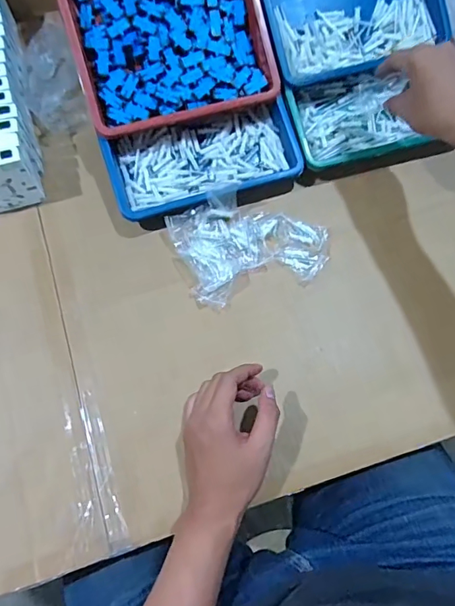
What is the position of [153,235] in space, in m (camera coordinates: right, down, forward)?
(-0.093, -0.085, 0.573)

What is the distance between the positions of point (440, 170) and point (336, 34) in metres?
0.221

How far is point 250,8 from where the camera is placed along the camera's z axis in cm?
56.0

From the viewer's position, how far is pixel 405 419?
0.504 meters

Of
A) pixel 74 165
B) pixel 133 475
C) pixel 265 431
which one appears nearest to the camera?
pixel 265 431

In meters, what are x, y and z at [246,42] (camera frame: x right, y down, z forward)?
(0.025, -0.331, 0.575)

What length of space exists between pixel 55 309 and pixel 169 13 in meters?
0.387

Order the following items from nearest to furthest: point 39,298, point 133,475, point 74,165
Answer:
point 133,475 → point 39,298 → point 74,165

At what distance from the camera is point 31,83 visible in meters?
0.605

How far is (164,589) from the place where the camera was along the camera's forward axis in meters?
0.381

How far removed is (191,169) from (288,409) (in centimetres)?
32.1

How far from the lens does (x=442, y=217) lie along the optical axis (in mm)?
596

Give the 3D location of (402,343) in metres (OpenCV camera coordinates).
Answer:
(0.204, 0.047, 0.529)

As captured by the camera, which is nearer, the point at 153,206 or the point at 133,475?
the point at 133,475

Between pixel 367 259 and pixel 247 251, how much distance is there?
14.9cm

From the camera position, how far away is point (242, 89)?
0.569 metres

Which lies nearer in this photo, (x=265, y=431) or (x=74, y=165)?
(x=265, y=431)

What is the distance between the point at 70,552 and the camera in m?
0.457

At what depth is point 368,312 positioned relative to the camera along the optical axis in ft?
1.774

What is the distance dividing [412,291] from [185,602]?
402 millimetres

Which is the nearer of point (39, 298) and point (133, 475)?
point (133, 475)

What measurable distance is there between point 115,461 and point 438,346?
38.5cm

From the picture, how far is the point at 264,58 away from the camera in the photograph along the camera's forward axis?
56.5 cm
